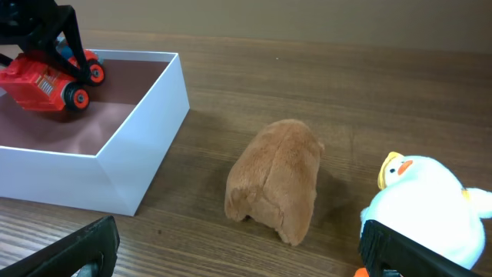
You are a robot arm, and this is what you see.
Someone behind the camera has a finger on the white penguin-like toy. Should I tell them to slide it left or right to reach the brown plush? left
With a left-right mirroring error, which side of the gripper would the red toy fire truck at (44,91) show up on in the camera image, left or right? right
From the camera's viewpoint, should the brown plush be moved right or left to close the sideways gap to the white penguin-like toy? right
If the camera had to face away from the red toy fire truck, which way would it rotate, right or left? right
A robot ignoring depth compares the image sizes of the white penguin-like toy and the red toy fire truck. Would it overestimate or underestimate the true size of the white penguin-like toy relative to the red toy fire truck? overestimate
